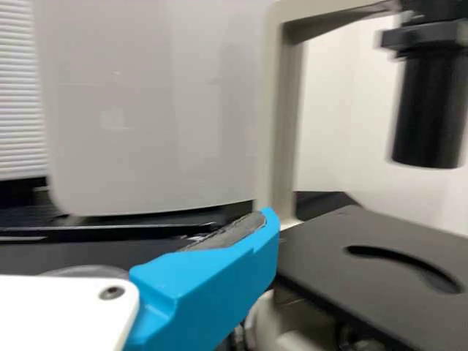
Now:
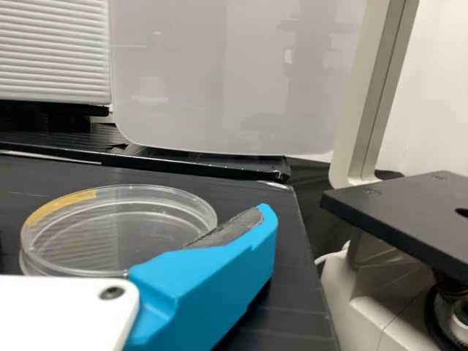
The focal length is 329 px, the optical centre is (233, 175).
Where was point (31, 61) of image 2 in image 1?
out of view
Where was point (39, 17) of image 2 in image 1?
out of view
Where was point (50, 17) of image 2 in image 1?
out of view
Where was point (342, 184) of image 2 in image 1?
hidden
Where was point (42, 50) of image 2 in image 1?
out of view
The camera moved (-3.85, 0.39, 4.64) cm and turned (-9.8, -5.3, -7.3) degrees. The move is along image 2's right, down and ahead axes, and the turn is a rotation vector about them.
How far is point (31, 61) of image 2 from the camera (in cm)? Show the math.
Match in image 1: out of view, so can't triangulate
Depth: about 37.9 cm
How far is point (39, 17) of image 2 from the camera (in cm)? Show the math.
Match in image 1: out of view, so can't triangulate
Depth: about 36.8 cm
